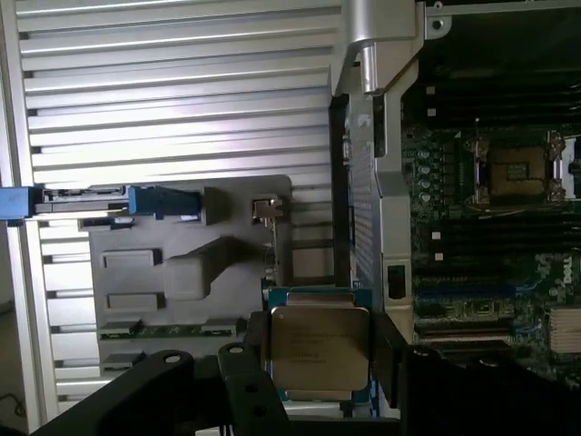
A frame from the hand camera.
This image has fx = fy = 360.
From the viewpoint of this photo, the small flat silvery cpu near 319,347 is 14 centimeters away.
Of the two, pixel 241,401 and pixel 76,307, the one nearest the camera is pixel 241,401.
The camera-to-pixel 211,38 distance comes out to 37 centimeters.
